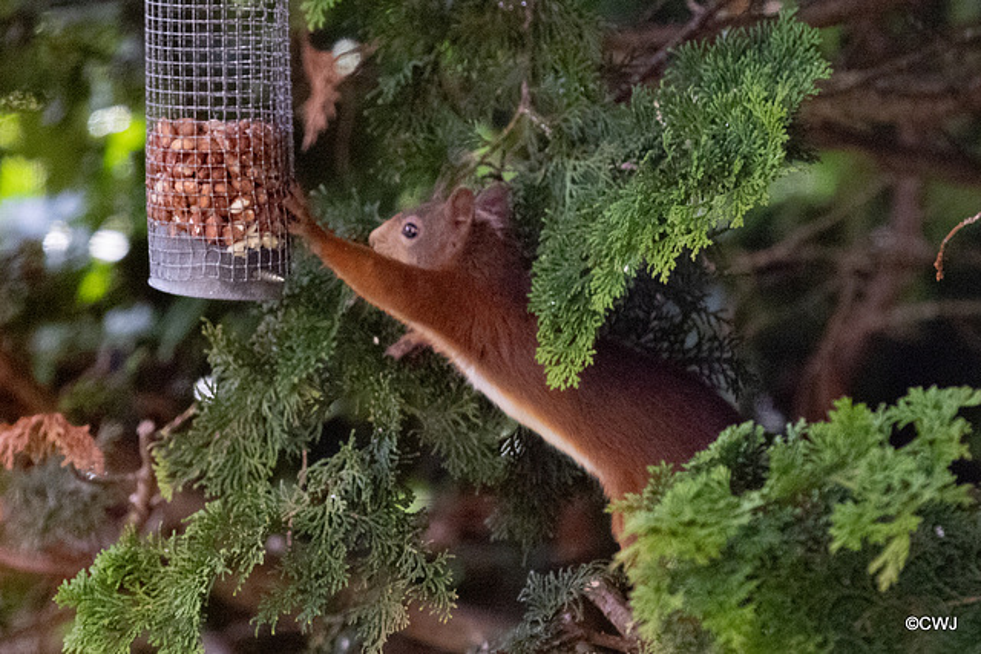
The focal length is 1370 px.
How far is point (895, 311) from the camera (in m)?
0.864
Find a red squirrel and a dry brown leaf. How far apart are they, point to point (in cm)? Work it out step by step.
Red squirrel: at (501, 343), depth: about 60.9 cm
Dry brown leaf: at (319, 91), depth: about 63.3 cm
Difference in the image plane: about 14.4 cm
Depth difference = 63.3 - 60.9 = 2.4 cm
Distance = sqrt(difference in the image plane^2 + depth difference^2) = sqrt(14.4^2 + 2.4^2) = 14.6 cm
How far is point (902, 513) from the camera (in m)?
0.385
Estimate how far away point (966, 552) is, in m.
0.426
